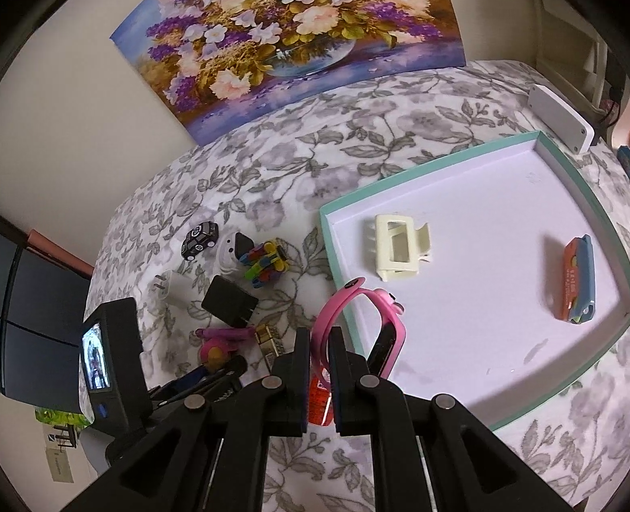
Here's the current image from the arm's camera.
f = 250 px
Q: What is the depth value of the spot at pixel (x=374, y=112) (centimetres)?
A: 31 centimetres.
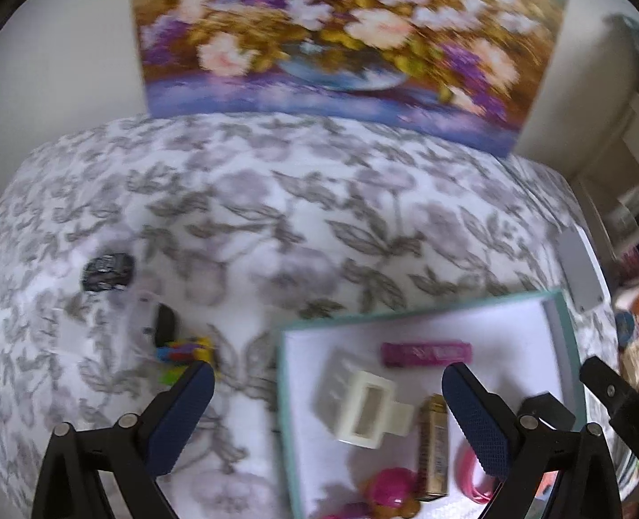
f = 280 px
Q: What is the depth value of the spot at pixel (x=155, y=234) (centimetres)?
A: 25 centimetres.
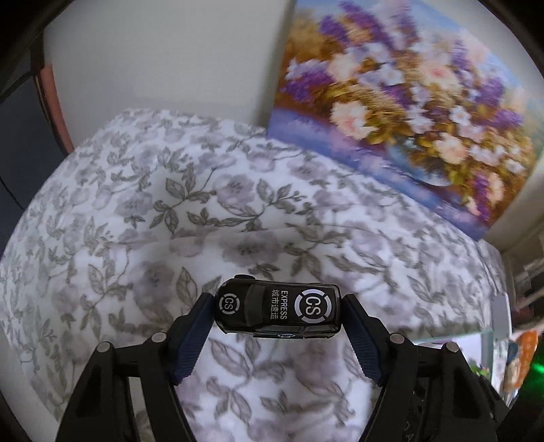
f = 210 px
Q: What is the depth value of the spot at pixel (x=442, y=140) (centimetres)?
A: 26 centimetres.
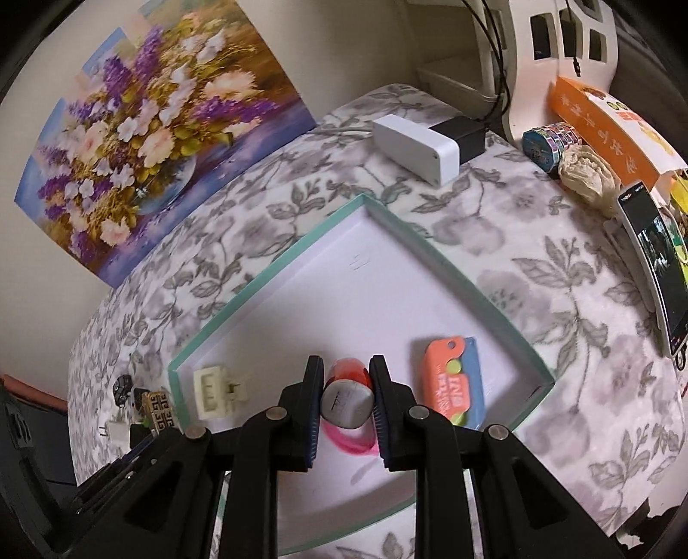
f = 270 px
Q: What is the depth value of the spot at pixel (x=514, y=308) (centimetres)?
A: 18 centimetres.
